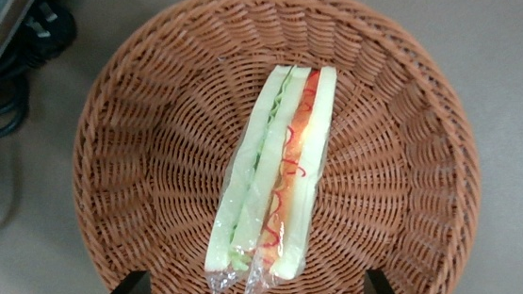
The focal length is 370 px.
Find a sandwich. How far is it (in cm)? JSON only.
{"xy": [276, 179], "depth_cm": 21.1}
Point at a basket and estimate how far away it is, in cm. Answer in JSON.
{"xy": [170, 80], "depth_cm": 28.2}
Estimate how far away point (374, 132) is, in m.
0.283
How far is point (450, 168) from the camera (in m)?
0.245
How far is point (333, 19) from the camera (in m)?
0.238
